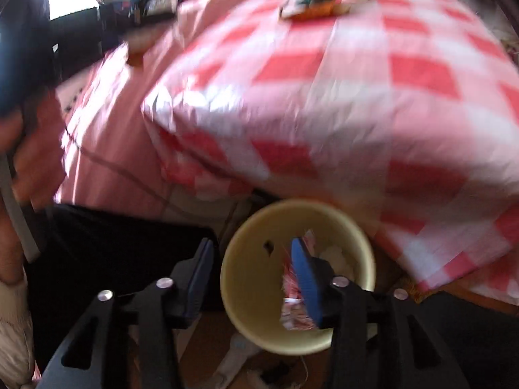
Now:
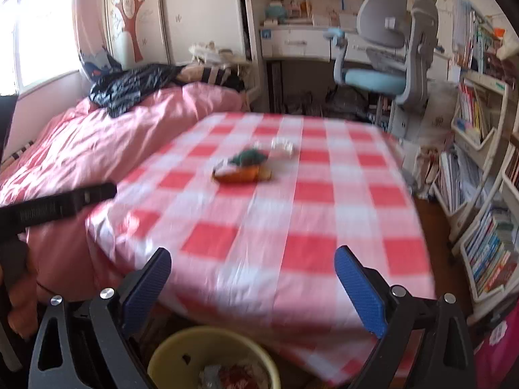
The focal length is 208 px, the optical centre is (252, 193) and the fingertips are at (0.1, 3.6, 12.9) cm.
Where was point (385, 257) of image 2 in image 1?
[507, 99]
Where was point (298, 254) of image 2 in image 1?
[408, 73]
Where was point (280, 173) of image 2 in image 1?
[360, 10]
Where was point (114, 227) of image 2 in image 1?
[170, 91]
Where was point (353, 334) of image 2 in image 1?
[479, 205]
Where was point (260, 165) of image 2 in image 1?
[334, 1]
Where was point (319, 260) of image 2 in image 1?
[436, 82]
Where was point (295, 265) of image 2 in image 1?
[409, 82]
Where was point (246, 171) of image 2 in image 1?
[319, 6]
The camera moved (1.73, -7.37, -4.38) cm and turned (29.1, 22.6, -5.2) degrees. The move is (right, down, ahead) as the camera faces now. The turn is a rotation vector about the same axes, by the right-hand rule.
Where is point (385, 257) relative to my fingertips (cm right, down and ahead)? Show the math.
Match in image 1: (507, 99)
Lens distortion: too large to triangulate
Estimated depth ≈ 17.9 cm
Right of the camera ≈ 14.0 cm
Down from the camera ≈ 6.8 cm
From the fingertips = (right, down, depth) − fingertips = (14.0, 6.8, 17.9) − (0.1, 3.6, 12.9) = (13.9, 3.2, 5.0) cm
If I closed now, would that point be between the fingertips? no
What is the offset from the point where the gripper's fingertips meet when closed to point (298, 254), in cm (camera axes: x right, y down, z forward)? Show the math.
Match in image 1: (408, 73)
Lens distortion: too large to triangulate
Estimated depth ≈ 20.1 cm
Right of the camera ≈ 4.7 cm
Down from the camera ≈ 6.3 cm
From the fingertips = (right, down, depth) − fingertips = (4.7, 6.3, 20.1) − (0.1, 3.6, 12.9) = (4.6, 2.7, 7.2) cm
If I closed now, would that point be between the fingertips? no
